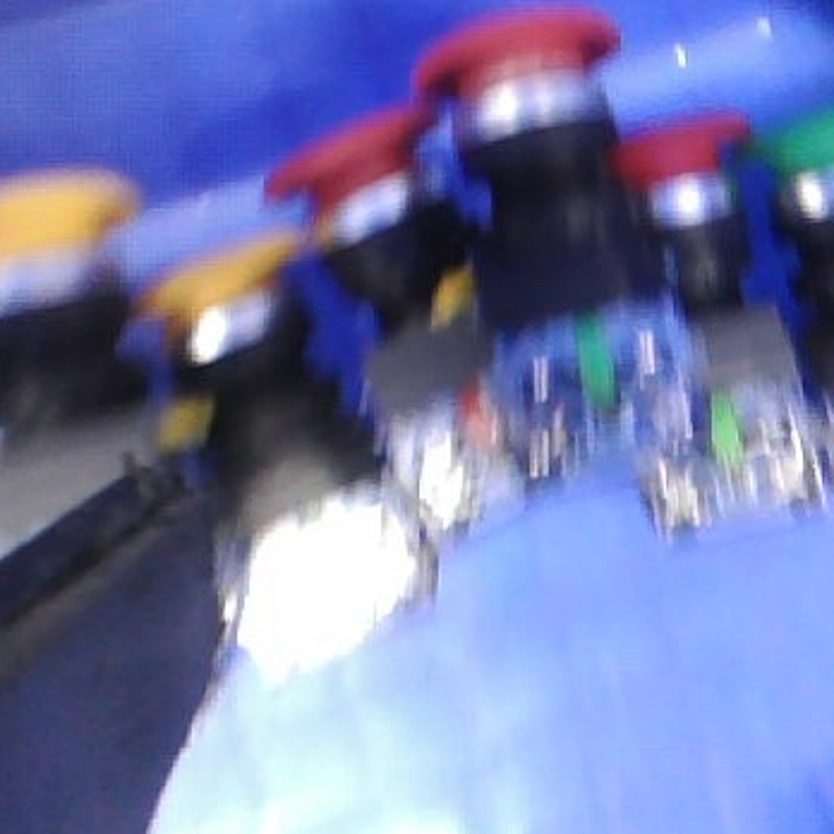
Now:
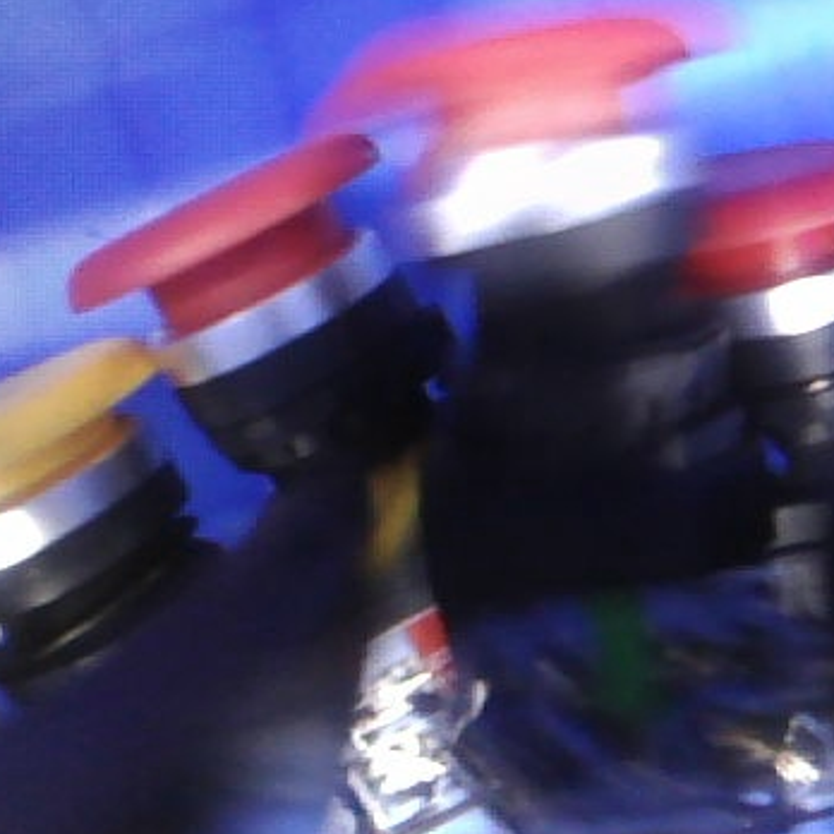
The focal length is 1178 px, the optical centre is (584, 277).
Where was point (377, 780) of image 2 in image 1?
[437, 480]
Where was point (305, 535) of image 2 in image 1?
on the gripper
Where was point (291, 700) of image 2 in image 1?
on the gripper
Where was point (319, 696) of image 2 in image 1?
on the gripper
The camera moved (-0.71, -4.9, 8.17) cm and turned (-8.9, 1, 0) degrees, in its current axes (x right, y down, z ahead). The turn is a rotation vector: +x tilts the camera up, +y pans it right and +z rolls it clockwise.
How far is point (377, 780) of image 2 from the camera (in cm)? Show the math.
In image 1: (437, 480)
Lens distortion: small
Without the rotation = (437, 480) rotated by (8.9, -1, 0) degrees = (418, 295)
Disparity in y = 295 - 780 = -485 px
Pixels from centre = 295 - 277 = 18 px
Depth = (focal length · move down - pixels from centre · move ahead) / disparity = (1178 · (-4.9) - 18 · 8.17) / (-485) = (-5772.2 - 147.06) / (-485) = -5919.26 / (-485) = 12.2 cm
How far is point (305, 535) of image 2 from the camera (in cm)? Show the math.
In image 1: it moves with the camera, so can't triangulate
Estimated depth ≈ 9.4 cm
